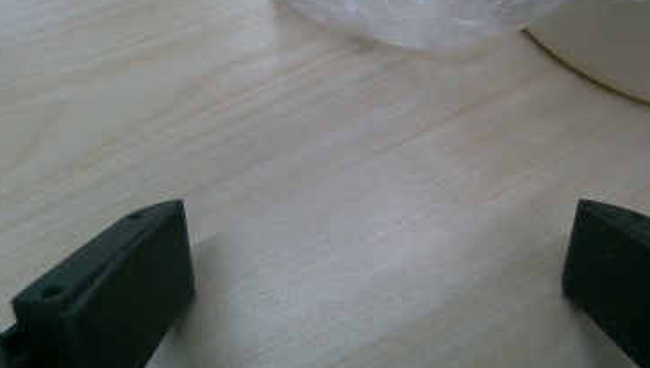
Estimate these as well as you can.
Question: Distance, the bin at (647,56) to the bag at (424,4)?
Answer: 3 inches

Question: What distance is the bag at (424,4) from the camera at?
Answer: 7 inches

Question: Say which is nearer to the lens: the bin at (647,56) or the point at (386,313).
Answer: the point at (386,313)

Question: Guess how far the point at (445,240) is from the lens.
Answer: 5 inches

Question: Quick check: how far is the point at (515,54) from the point at (474,333)?
Answer: 5 inches

